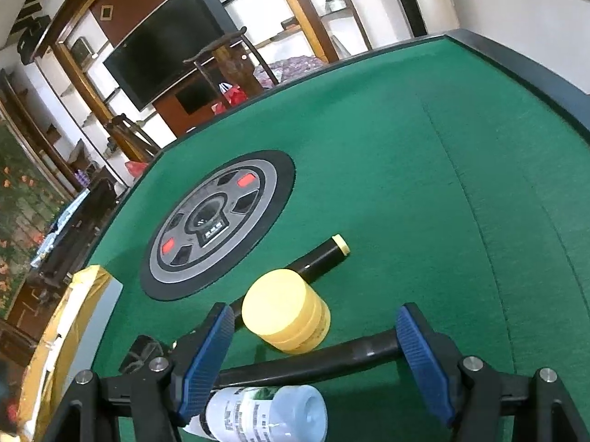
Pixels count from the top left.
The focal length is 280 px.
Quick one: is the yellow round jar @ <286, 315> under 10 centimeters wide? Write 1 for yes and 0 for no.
1
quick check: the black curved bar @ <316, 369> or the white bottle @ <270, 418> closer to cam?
white bottle
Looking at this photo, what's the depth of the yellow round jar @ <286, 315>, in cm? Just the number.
13.3
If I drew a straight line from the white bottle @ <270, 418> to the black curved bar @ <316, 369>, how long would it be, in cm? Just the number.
3.5
